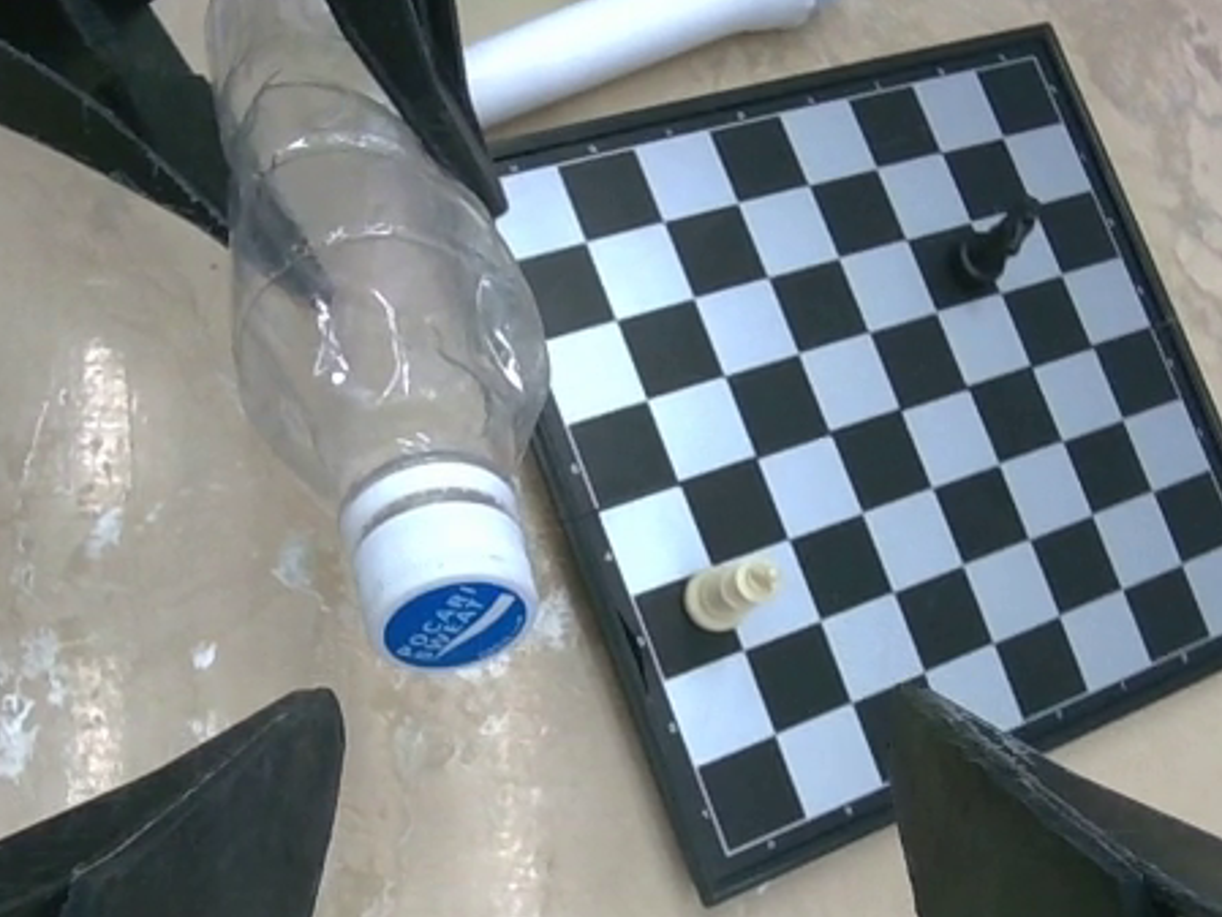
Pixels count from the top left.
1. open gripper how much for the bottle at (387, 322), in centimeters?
5.7cm
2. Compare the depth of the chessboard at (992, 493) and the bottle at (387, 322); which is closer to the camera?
the bottle
